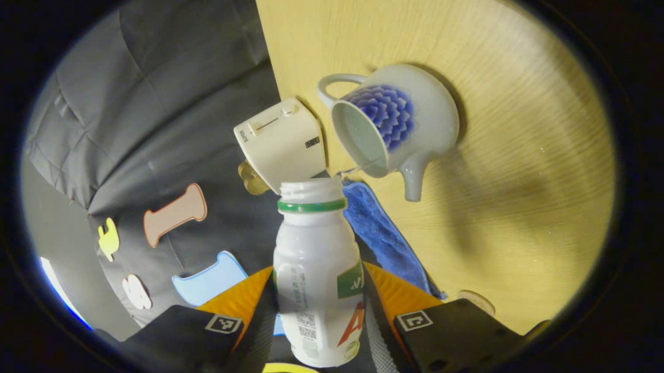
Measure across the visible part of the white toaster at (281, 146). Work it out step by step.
Real size ≈ 15.7 cm
Edge pixels: (249, 164), (321, 126)
Apparent size = sqrt((321 - 249)^2 + (164 - 126)^2) = 81 px
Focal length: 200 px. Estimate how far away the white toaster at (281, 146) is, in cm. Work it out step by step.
Distance = focal length * real size / apparent size = 200 * 15.7 / 81 = 38.8 cm
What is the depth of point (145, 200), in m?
0.590
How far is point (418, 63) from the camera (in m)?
0.122
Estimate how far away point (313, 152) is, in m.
0.411
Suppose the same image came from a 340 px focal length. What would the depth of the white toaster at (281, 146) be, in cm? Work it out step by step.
Distance = focal length * real size / apparent size = 340 * 15.7 / 81 = 65.9 cm
